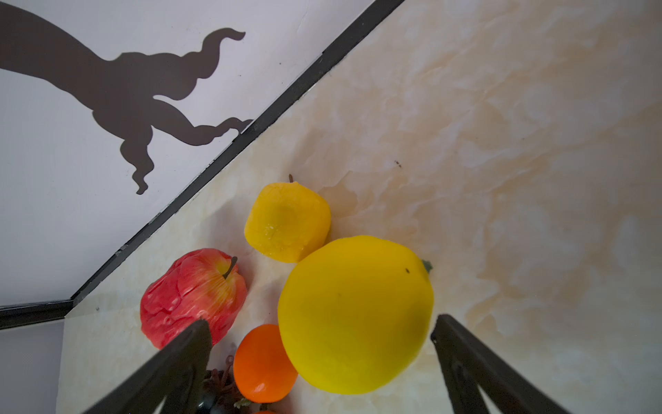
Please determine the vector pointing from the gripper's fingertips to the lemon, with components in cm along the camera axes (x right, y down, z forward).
1.3, -0.5, 0.3
